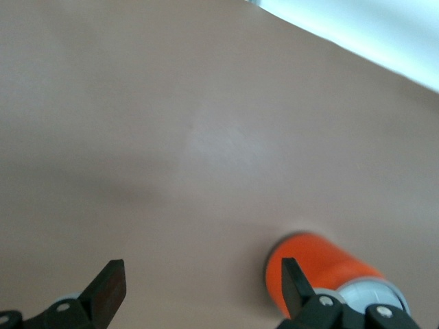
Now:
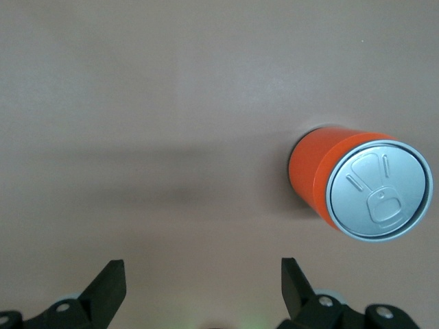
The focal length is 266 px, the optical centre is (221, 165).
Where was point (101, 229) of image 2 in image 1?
[31, 287]
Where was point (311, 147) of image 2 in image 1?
[300, 255]
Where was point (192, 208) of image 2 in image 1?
[154, 283]
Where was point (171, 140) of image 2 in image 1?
[155, 205]
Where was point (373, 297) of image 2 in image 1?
out of view
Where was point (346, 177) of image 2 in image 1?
hidden
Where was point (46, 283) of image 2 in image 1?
out of view
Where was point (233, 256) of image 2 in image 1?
out of view
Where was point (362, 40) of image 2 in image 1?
[357, 164]
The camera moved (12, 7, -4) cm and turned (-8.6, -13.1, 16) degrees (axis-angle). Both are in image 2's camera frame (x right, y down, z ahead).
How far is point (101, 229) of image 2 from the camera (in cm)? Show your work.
In image 1: (31, 287)
Lens distortion: small
Corrected for the turn = (31, 287) rotated by (8.6, 13.1, -16) degrees = (146, 263)
Shift in x = 146 - 101 = 45 px
Pixels from centre = 146 - 221 = -75 px
Depth = (focal length * move right - pixels from centre * move ahead) / shift = (266 * 12 - (-75) * (-4)) / 45 = (3192 - 300) / 45 = 2892 / 45 = 64.3 cm
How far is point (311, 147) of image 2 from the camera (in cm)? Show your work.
In image 1: (300, 255)
Lens distortion: small
Corrected for the turn = (300, 255) rotated by (8.6, 13.1, -16) degrees = (386, 184)
Shift in x = 386 - 311 = 75 px
Pixels from centre = 386 - 221 = 165 px
Depth = (focal length * move right - pixels from centre * move ahead) / shift = (266 * 12 - 165 * (-4)) / 75 = (3192 - (-660)) / 75 = 3852 / 75 = 51.4 cm
